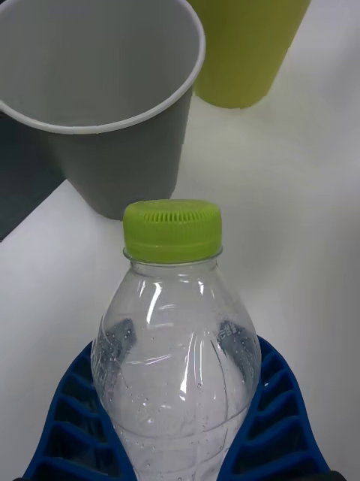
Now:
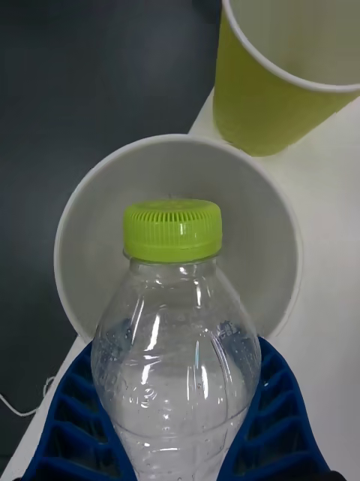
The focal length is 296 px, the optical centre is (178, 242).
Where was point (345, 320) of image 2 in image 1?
[297, 260]
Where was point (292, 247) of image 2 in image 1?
[197, 53]
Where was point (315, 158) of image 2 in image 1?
[278, 116]
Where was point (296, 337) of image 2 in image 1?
[241, 267]
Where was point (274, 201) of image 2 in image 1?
[189, 28]
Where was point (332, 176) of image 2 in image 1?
[293, 132]
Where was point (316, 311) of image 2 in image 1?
[266, 245]
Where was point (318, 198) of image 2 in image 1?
[277, 146]
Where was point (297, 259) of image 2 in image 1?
[198, 55]
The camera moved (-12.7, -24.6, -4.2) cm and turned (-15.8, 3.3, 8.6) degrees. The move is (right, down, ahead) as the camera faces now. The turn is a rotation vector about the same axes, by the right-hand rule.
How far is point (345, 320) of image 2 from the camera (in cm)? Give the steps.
Match in image 1: (297, 260)
Lens distortion: small
Corrected for the turn = (297, 260) rotated by (15.8, -3.3, -8.6) degrees = (276, 161)
Disparity in y = 161 - 320 = -159 px
Pixels from centre = 161 - 242 = -81 px
Depth = (focal length · move down - pixels from centre · move ahead) / disparity = (296 · (-24.6) - (-81) · (-4.2)) / (-159) = (-7281.6 - 340.2) / (-159) = -7621.8 / (-159) = 47.9 cm
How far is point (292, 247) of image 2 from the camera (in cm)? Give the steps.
Match in image 1: (197, 53)
Lens distortion: small
Corrected for the turn = (197, 53) rotated by (15.8, -3.3, -8.6) degrees = (139, -90)
Disparity in y = -90 - 247 = -337 px
Pixels from centre = -90 - 242 = -332 px
Depth = (focal length · move down - pixels from centre · move ahead) / disparity = (296 · (-24.6) - (-332) · (-4.2)) / (-337) = (-7281.6 - 1394.4) / (-337) = -8676 / (-337) = 25.7 cm
